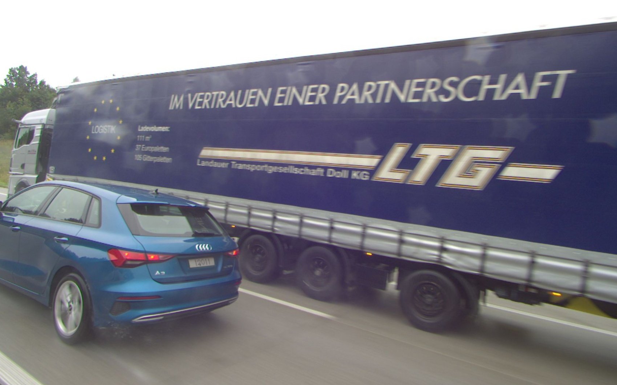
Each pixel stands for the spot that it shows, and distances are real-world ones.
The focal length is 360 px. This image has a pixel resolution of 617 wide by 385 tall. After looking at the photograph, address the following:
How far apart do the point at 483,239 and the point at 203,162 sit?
5.39m

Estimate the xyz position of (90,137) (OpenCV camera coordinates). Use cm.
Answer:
(-597, -144, 981)

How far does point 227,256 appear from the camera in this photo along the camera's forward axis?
8.19 ft

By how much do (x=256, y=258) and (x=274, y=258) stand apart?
0.58 feet

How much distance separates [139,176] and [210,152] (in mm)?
2300

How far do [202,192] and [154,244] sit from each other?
4.62 m

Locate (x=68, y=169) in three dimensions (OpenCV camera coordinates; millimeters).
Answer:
(-6864, -630, 10220)

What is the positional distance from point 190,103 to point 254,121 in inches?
74.4

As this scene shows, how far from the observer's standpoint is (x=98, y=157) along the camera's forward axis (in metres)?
9.46

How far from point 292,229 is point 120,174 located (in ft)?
22.5

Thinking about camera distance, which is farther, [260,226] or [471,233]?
[471,233]

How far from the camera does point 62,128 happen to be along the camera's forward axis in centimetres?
1101

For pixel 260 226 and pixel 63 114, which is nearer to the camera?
pixel 260 226

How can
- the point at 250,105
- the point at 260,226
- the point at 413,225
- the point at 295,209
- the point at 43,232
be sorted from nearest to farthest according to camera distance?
the point at 260,226
the point at 43,232
the point at 413,225
the point at 295,209
the point at 250,105

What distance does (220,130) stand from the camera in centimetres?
731

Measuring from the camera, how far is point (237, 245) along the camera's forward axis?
8.64 ft

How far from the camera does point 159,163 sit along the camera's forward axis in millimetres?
8120

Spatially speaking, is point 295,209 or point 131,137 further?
point 131,137

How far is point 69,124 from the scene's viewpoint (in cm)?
1109

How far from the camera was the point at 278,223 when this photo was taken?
10.9ft

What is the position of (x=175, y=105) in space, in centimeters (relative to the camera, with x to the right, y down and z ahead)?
(-298, -188, 808)

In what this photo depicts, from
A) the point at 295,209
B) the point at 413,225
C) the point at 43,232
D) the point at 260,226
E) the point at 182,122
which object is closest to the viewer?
the point at 260,226

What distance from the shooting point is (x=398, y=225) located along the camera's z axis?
5.26 metres
